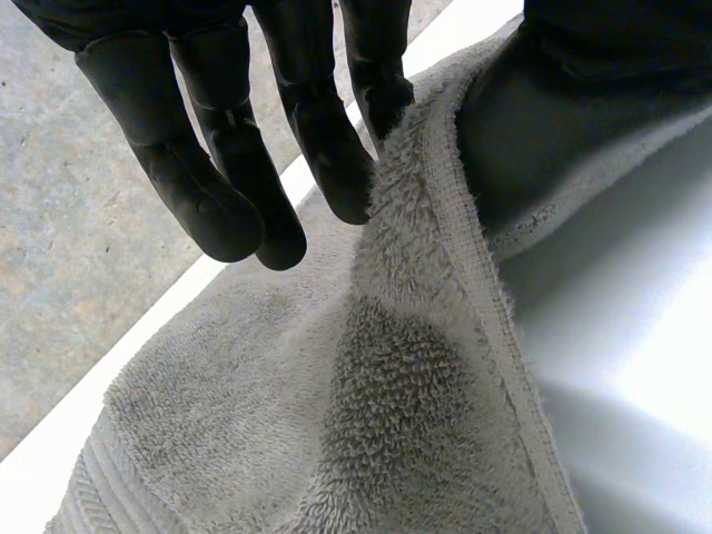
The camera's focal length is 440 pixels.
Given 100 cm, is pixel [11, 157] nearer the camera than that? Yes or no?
yes
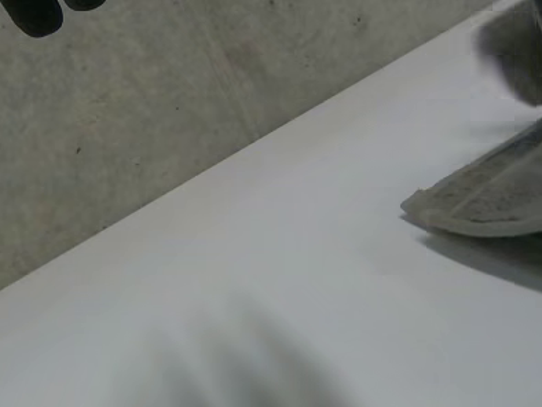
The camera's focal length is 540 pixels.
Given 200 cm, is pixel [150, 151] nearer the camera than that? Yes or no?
yes
